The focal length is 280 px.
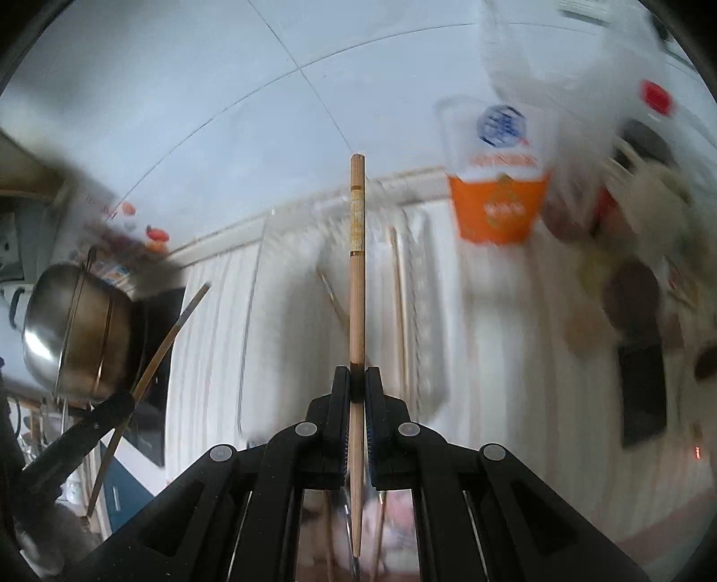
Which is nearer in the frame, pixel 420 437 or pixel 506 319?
pixel 420 437

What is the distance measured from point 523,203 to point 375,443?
0.886ft

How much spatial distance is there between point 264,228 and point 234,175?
12.3cm

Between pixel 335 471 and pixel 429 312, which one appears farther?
pixel 429 312

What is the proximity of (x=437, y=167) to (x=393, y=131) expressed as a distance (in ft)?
0.252

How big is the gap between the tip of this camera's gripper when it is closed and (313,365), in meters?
0.225

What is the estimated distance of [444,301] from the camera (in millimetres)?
306

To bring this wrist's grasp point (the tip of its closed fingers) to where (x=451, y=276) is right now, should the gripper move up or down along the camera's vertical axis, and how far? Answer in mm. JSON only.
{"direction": "up", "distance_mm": 68}

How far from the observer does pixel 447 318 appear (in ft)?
0.980

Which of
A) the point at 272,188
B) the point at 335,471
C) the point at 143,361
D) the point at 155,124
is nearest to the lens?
the point at 335,471

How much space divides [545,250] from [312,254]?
0.320 meters

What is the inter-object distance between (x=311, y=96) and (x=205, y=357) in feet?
1.415

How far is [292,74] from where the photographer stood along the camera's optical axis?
0.189 meters

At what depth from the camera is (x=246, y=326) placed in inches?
16.14

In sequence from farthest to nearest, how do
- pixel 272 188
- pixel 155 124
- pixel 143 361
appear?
pixel 143 361
pixel 272 188
pixel 155 124

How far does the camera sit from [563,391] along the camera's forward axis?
8.71 inches

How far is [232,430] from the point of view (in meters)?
0.361

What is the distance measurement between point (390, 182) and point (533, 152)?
192 millimetres

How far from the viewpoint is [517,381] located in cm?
24.7

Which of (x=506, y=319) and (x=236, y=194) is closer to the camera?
(x=506, y=319)

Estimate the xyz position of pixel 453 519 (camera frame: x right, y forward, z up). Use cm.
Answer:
(2.0, 4.2, -4.5)

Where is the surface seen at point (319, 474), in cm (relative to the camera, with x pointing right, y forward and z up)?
(-1.0, 6.3, -4.5)

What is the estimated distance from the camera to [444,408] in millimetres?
269

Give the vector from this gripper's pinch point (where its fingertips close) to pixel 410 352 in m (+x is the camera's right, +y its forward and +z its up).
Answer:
(0.059, 0.173, -0.018)

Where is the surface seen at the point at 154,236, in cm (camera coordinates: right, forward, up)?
(-42.0, 45.3, 14.2)

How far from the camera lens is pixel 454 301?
0.988 ft

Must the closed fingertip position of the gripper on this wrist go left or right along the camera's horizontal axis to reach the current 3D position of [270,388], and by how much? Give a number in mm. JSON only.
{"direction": "left", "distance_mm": 120}
